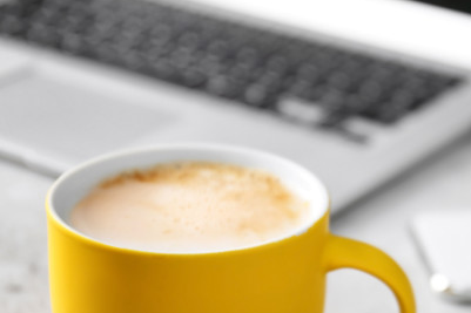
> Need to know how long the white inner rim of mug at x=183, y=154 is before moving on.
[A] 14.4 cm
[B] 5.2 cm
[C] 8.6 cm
C
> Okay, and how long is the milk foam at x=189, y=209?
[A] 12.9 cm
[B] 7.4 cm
B
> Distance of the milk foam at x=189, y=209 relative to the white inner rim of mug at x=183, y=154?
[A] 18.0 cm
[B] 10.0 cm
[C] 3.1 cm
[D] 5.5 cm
C
